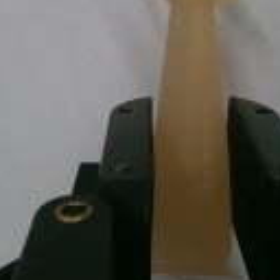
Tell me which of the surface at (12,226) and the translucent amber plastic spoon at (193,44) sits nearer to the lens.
It's the translucent amber plastic spoon at (193,44).
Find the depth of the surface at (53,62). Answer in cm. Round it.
Its depth is about 14cm.
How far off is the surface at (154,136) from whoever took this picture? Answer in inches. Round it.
Roughly 3in from the viewpoint.
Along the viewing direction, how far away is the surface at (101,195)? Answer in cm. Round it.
Depth: 7cm.
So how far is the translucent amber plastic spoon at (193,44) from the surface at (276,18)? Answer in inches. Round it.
Estimated: 2in.
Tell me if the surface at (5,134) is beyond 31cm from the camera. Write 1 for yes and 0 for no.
0
